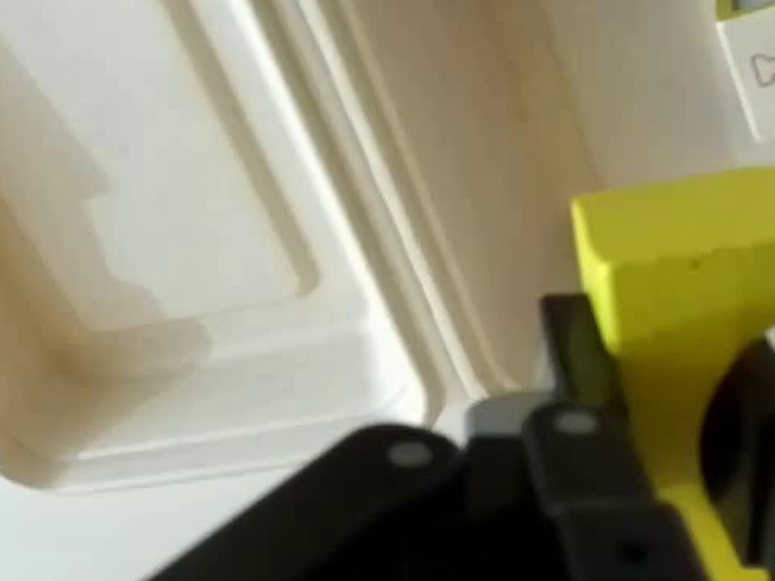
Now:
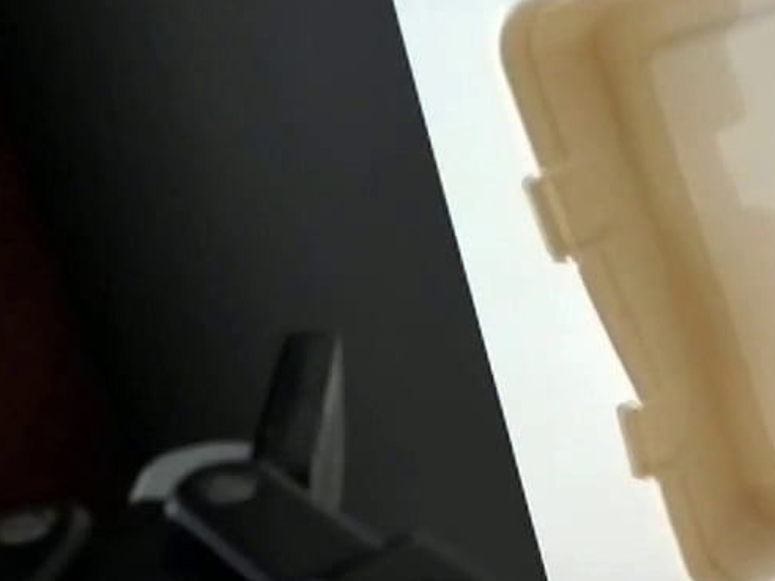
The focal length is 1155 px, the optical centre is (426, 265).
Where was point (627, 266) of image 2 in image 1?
out of view
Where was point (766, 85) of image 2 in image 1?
out of view
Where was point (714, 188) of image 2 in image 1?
out of view
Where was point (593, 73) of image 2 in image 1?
out of view
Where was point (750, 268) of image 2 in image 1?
out of view
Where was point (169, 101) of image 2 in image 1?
out of view
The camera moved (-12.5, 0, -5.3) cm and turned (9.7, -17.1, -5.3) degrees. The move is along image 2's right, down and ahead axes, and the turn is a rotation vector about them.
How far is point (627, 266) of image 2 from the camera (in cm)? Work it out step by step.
In image 1: out of view, so can't triangulate
Estimated depth ≈ 37.5 cm
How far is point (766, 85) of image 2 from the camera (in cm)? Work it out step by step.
In image 1: out of view, so can't triangulate
Estimated depth ≈ 34.7 cm
